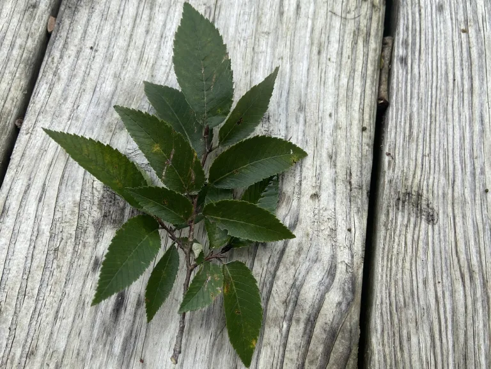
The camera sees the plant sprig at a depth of 21 cm.
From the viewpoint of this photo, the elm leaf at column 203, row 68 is 23 cm away.
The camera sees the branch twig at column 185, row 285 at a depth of 22 cm.
